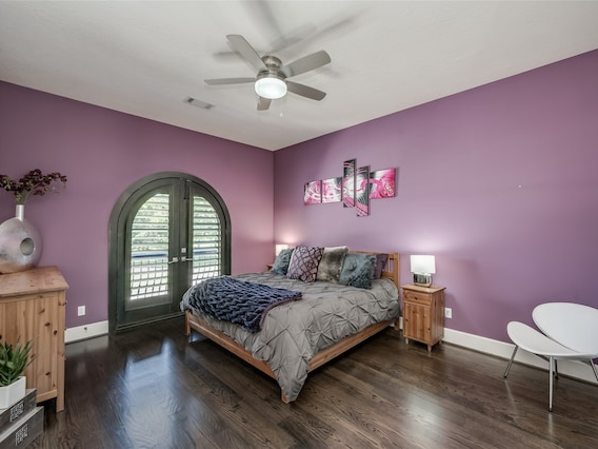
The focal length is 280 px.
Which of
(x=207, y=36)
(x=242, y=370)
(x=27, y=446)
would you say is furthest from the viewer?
(x=242, y=370)

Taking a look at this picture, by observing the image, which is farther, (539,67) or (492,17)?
(539,67)

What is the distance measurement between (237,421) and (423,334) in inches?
85.7

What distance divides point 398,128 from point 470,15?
69.7 inches

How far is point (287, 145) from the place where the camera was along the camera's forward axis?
5.41m

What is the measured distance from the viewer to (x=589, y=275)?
8.02 ft

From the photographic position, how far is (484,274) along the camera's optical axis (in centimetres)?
305

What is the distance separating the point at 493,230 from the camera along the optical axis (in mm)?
2989

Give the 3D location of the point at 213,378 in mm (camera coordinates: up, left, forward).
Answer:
(-1436, 794, 2581)

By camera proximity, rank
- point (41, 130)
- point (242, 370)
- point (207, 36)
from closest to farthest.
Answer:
1. point (207, 36)
2. point (242, 370)
3. point (41, 130)

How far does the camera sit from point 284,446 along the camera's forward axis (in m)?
1.78

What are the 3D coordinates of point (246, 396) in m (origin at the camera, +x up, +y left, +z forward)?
(-1.44, 0.43, 2.31)

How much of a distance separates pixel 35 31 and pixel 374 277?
166 inches

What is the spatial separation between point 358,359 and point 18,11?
415 cm

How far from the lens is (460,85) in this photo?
3089mm

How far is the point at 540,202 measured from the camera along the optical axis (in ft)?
8.86

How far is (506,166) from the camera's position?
292 centimetres

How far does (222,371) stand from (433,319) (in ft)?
7.64

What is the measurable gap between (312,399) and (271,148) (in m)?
4.52

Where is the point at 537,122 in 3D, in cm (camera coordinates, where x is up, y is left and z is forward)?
(103, -242, 273)

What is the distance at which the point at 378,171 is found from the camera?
4015 millimetres
